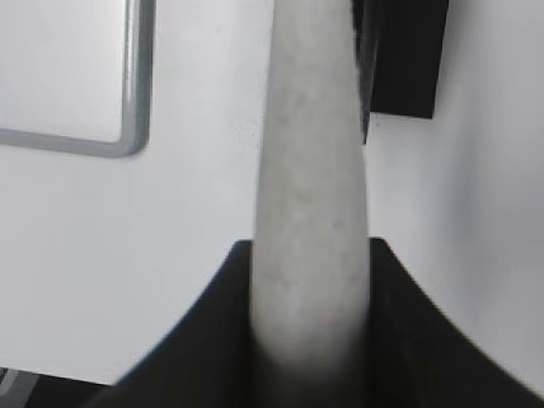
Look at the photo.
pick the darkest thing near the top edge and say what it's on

black object on the white surface

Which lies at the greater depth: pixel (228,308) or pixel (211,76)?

pixel (211,76)

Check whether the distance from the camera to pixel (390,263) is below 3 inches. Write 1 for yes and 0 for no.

0

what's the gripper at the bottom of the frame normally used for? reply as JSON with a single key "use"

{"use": "grasping and holding objects"}

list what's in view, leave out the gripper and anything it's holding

white surface, grey round-cornered frame or edge, black straight-edged object

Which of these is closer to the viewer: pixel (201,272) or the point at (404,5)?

the point at (404,5)

